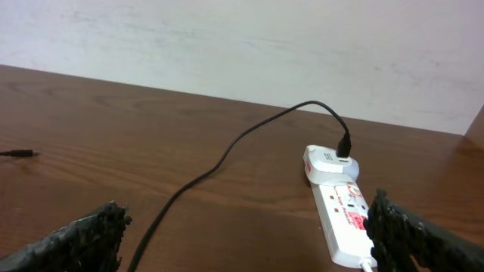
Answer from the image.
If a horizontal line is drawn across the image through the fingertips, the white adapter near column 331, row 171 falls above it.
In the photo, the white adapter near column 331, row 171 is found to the right of the gripper.
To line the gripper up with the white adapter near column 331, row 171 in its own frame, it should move 12.3 cm to the right and 11.1 cm down.
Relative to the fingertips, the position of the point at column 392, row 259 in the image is lower.
